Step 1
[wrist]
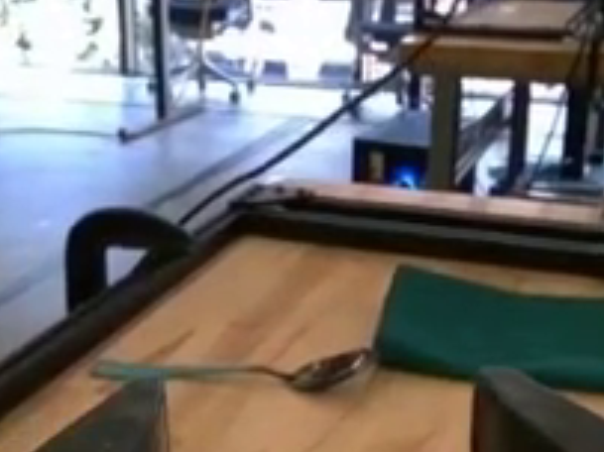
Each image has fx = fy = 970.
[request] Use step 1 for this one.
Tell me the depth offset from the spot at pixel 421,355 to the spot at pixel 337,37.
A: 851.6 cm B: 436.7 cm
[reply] B
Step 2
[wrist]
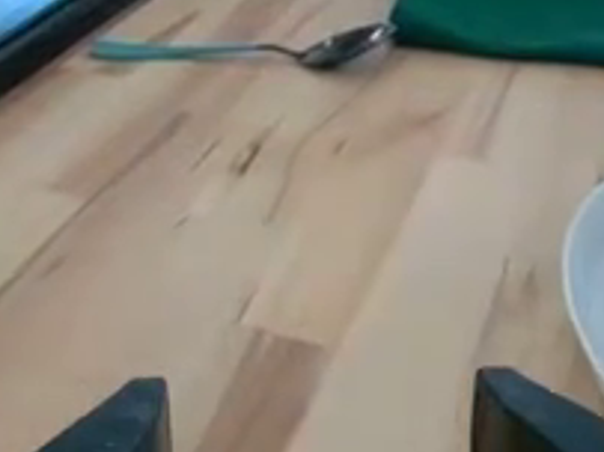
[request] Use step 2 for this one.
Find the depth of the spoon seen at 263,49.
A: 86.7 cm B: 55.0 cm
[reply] B
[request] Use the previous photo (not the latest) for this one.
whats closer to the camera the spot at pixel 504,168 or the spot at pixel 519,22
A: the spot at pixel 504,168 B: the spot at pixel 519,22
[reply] B
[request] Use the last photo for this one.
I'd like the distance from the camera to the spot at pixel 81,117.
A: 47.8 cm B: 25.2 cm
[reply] A
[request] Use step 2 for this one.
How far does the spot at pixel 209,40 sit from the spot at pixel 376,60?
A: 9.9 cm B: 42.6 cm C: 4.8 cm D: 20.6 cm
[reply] A
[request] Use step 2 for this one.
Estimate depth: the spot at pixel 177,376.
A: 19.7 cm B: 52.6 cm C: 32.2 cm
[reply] C
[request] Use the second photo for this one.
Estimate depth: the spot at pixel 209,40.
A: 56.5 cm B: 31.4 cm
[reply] A
